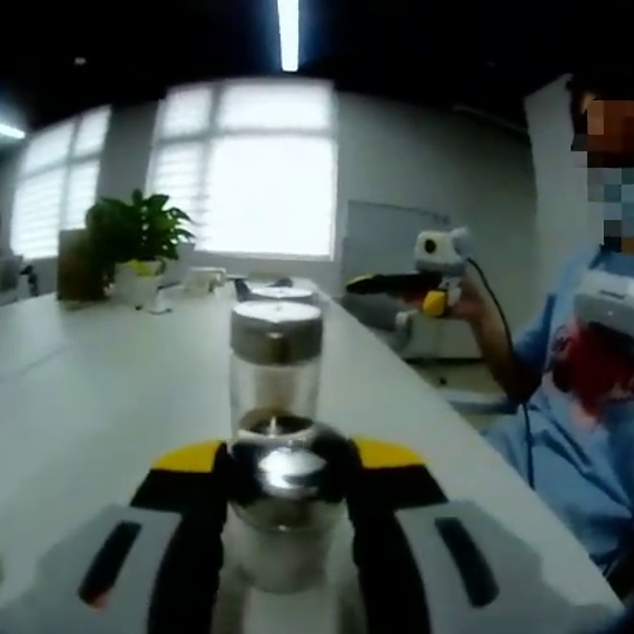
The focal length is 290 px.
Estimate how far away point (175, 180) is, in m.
2.338
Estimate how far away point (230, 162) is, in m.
2.291
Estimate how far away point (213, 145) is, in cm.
225.9
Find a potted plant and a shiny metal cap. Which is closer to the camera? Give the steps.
Potted plant: pixel (135, 235), depth ≈ 77.8 cm
Shiny metal cap: pixel (272, 333), depth ≈ 14.4 cm
Compare the depths: 14.4 < 77.8
Answer: shiny metal cap
